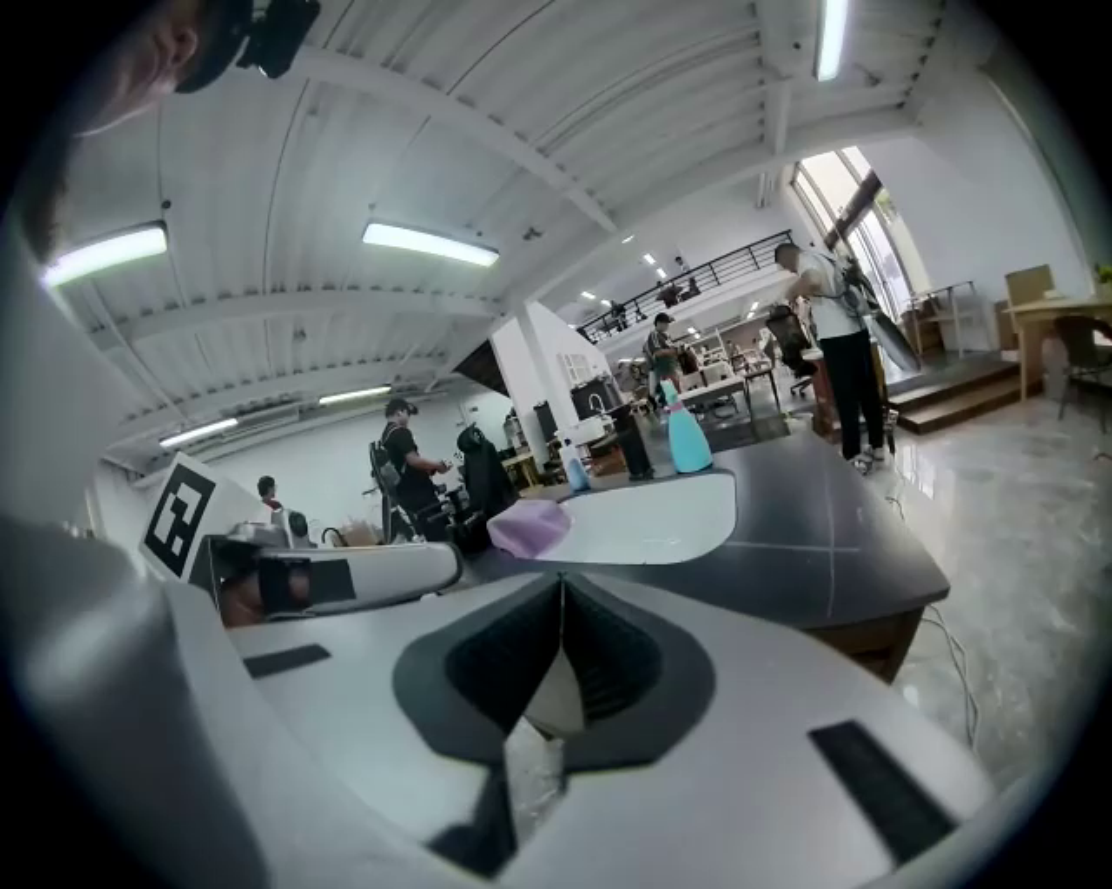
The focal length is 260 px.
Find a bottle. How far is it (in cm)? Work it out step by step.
Pixel: (688, 445)
Edge pixels: (667, 381), (697, 472)
Size in pixels = sqrt((697 - 667)^2 + (472 - 381)^2) = 96 px
Real size: about 20.5 cm
Depth = focal length * real size / size in pixels = 260 * 20.5 / 96 = 55.5 cm
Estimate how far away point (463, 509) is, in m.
0.56
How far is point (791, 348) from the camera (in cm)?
231.8
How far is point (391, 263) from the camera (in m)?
1.90
